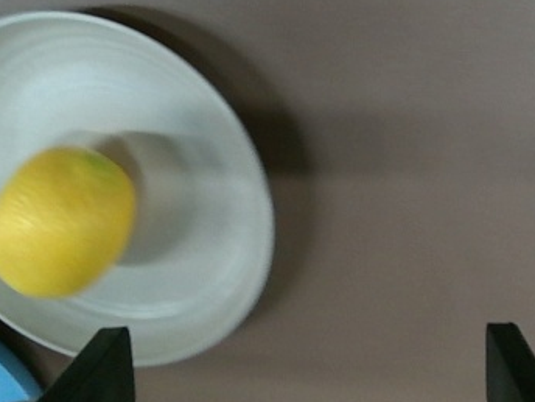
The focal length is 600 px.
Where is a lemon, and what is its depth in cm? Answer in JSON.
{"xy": [62, 222], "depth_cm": 26.8}
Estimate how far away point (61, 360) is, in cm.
37.6
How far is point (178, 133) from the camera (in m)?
0.30
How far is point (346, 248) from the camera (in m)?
0.31
